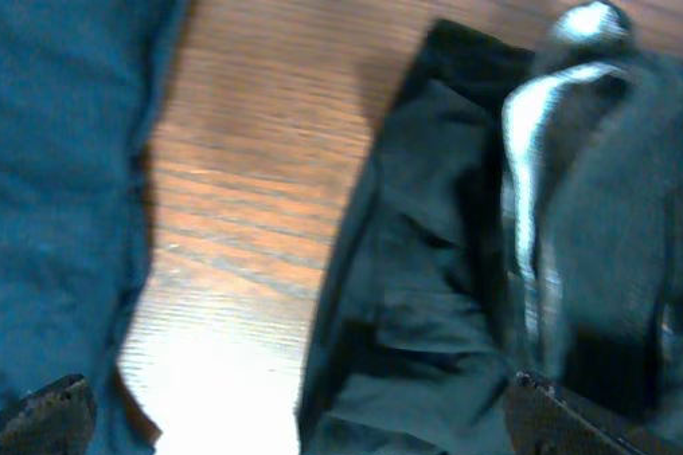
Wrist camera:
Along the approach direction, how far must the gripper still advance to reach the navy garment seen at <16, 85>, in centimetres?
13.3
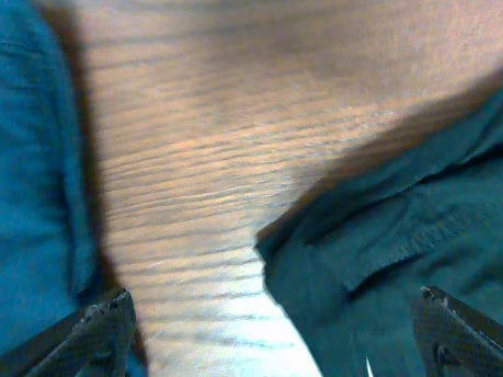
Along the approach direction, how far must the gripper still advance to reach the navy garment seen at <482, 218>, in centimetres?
9.2
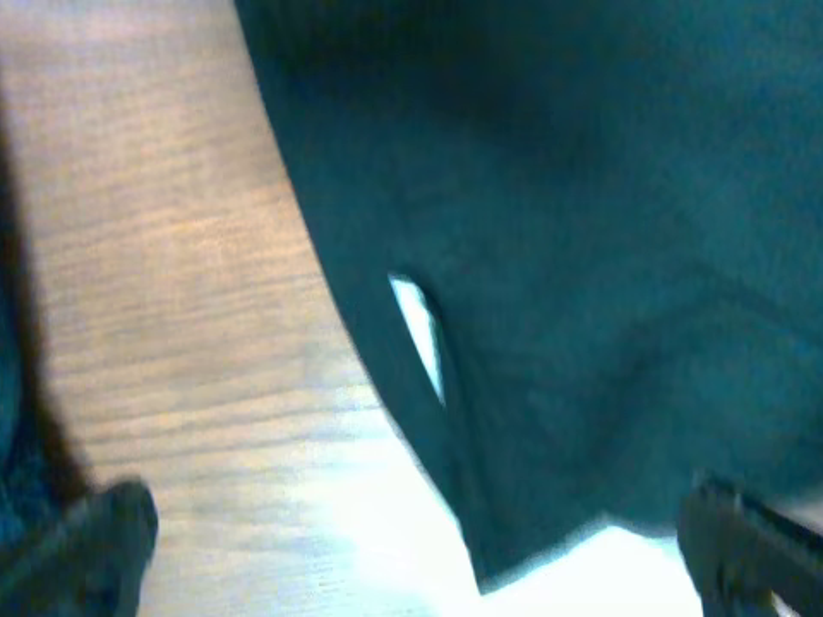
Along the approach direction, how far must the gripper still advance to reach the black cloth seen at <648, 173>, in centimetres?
13.4
